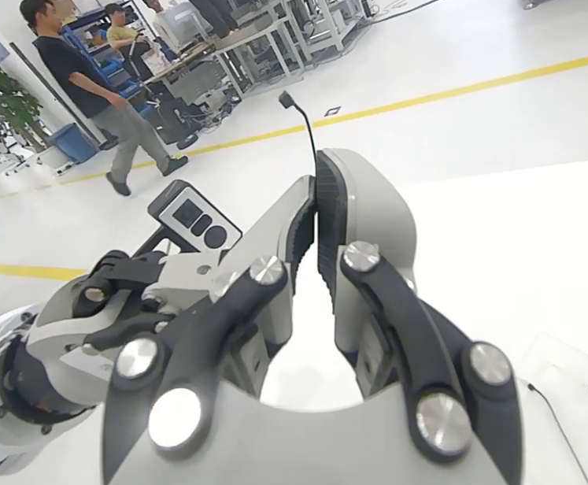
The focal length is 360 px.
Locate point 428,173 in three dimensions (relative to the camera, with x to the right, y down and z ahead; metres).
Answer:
(0.653, -0.341, 1.626)

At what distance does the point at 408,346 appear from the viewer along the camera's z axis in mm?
74

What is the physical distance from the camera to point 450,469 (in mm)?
60

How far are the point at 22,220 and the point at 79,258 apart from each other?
76.65 inches

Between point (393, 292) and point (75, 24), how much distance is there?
198.49 inches

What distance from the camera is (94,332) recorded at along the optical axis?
0.175 metres

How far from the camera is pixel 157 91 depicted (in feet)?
11.412

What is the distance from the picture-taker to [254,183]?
2304 millimetres

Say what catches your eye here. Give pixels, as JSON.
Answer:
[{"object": "zip tie", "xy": [308, 130]}]

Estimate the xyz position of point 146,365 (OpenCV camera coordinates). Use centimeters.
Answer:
(-2.7, 2.2, 7.4)

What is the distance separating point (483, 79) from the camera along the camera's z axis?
194.3 centimetres

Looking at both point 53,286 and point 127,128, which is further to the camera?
point 127,128

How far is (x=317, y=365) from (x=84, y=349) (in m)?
0.301

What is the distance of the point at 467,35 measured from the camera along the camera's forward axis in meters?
2.456

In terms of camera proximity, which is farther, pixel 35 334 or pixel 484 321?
pixel 484 321

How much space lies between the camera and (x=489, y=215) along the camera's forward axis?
1.511ft

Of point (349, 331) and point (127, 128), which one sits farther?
point (127, 128)

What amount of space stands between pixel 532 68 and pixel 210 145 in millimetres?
2601
